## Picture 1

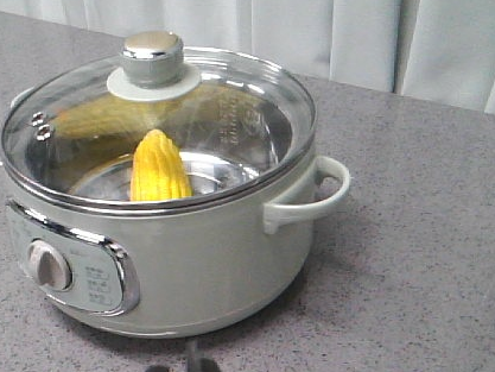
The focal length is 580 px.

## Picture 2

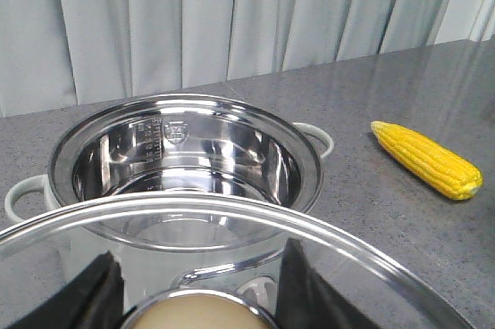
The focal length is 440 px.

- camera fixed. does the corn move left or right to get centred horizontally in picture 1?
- Right.
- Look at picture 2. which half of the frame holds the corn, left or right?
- Right.
